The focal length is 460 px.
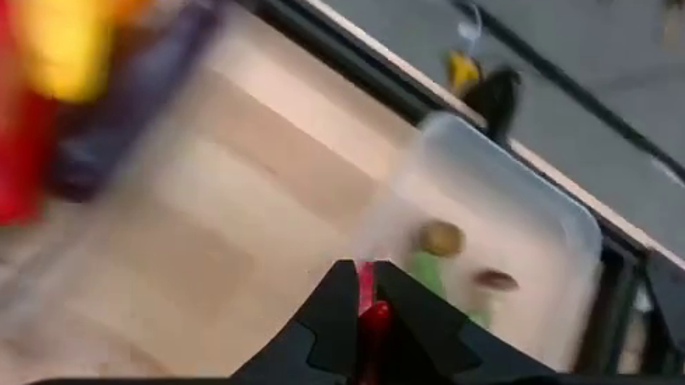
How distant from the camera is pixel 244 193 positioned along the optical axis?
27.9 cm

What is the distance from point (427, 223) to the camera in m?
0.310

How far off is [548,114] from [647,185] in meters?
0.483

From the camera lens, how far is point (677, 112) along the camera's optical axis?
186.8 centimetres

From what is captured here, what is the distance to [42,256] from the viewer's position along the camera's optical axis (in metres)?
0.233

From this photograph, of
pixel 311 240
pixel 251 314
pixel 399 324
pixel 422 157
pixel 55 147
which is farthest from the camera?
pixel 422 157

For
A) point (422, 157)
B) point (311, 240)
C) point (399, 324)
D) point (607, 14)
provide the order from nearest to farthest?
point (399, 324)
point (311, 240)
point (422, 157)
point (607, 14)

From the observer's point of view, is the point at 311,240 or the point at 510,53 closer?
the point at 311,240

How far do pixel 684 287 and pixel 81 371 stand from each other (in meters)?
0.415

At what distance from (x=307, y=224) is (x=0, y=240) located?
0.166m

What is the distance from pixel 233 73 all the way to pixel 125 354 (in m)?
0.181

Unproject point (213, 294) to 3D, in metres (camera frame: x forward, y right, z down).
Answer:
(0.258, -0.074, 0.059)

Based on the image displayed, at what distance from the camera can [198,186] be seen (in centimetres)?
27.1

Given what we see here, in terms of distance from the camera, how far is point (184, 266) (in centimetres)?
25.6

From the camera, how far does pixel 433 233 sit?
0.974 feet

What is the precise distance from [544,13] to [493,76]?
1.669 m

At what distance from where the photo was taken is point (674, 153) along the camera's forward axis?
1800 millimetres

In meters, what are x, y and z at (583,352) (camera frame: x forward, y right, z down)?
(0.323, 0.171, 0.114)

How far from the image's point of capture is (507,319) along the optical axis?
0.962 ft

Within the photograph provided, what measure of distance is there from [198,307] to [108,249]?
0.058m

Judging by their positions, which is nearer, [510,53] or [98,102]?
[98,102]

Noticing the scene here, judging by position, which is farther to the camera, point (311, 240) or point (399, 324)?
point (311, 240)

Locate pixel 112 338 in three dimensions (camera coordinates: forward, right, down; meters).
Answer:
(0.235, -0.122, 0.077)
